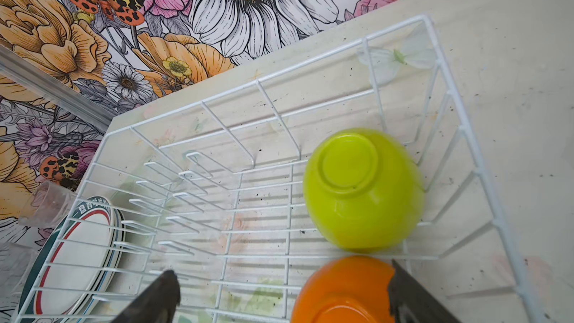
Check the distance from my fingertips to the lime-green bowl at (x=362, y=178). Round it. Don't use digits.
Eleven centimetres.
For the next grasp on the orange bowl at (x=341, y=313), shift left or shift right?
Right.
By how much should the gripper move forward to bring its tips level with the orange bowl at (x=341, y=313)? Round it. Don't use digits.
Three centimetres.
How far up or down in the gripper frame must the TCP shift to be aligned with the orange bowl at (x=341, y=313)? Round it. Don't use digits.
Seven centimetres down.
